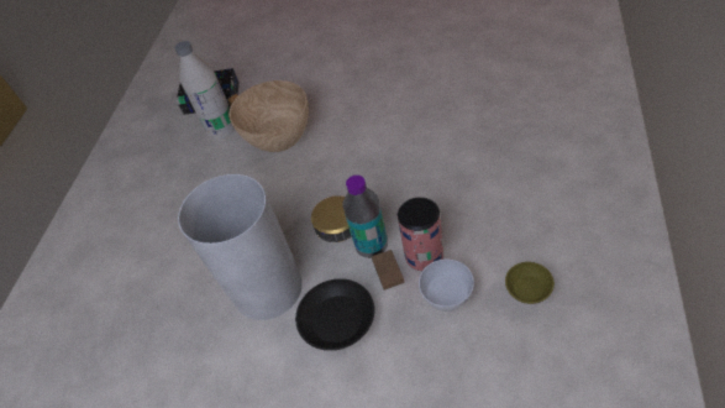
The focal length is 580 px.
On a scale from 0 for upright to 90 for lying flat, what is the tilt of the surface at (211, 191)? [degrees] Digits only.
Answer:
0
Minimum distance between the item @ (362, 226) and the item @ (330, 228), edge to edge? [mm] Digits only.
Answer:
7
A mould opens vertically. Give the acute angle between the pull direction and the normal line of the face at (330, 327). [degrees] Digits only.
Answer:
0
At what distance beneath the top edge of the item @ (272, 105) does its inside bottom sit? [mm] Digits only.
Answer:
74
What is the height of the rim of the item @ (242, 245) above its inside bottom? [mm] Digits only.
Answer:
217
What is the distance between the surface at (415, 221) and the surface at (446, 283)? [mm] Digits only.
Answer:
131
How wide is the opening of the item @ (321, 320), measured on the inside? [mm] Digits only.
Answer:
119
